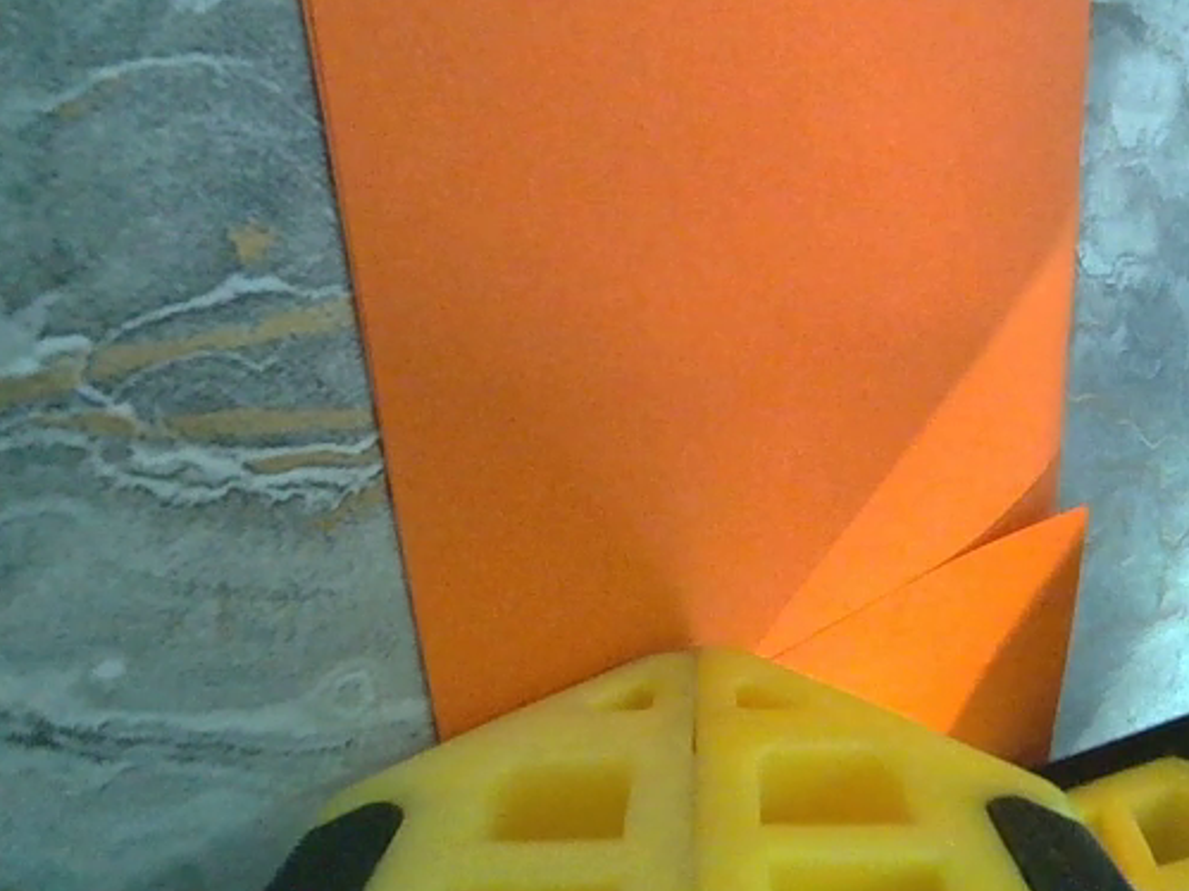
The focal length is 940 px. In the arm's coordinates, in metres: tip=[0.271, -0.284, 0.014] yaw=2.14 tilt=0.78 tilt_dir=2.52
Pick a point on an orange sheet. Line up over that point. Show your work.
Orange sheet: pixel (699, 70)
Going straight down, the gripper lands at: (676, 698)
Offset right in the picture ≈ 0.001 m
Offset up in the picture ≈ 0.061 m
Picture right, in the arm's axes = (cos(yaw), sin(yaw)) = (cos(2.14), sin(2.14)) = (-0.539, 0.842)
Picture up, in the arm's axes = (-sin(yaw), cos(yaw)) = (-0.842, -0.539)
Move = offset right × picture right + offset up × picture up = 0.001 × (-0.539, 0.842) + 0.061 × (-0.842, -0.539) = (-0.052, -0.032) m
Goal = tip + move = (0.271, -0.284) + (-0.052, -0.032) = (0.219, -0.316) m
Distance to move = √((-0.052)² + (-0.032)²) = 0.061 m
Already lined up (within 0.02 m)? 0.061 ≥ 0.02, so no
